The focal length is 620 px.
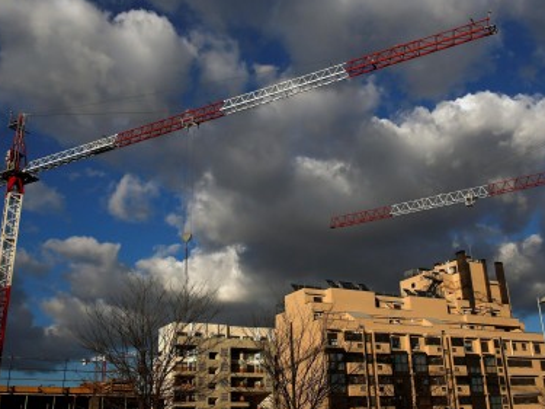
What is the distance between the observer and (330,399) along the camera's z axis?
6793cm

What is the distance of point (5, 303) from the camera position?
70024 mm

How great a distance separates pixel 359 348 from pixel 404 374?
7221 mm

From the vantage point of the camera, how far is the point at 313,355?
3419 cm

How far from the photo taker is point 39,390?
34745mm

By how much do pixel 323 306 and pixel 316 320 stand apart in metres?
3.54

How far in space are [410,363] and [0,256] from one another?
50565mm

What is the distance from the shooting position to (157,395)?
26878 mm

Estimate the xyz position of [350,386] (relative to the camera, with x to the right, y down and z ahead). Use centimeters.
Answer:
(924, 2129, 7224)

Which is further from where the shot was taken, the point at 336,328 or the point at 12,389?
the point at 336,328

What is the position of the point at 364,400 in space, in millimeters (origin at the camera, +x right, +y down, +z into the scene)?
(10786, 23028, 72227)

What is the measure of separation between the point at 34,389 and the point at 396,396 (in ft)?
167

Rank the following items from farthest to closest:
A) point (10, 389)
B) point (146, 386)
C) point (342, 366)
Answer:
point (342, 366)
point (10, 389)
point (146, 386)

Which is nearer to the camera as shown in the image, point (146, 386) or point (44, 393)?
point (146, 386)

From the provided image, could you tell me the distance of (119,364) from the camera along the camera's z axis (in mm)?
27953

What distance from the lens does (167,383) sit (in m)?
30.9

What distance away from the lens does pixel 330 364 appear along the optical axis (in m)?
70.7

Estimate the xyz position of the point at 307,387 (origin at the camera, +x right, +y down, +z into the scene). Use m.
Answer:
(1.91, 9.88, 33.45)

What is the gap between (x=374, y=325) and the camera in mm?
77812

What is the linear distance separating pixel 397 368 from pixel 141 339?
55223mm

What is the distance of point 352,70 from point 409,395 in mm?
39807

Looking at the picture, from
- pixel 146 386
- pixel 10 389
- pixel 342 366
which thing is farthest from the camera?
pixel 342 366

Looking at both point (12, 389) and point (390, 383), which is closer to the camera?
point (12, 389)
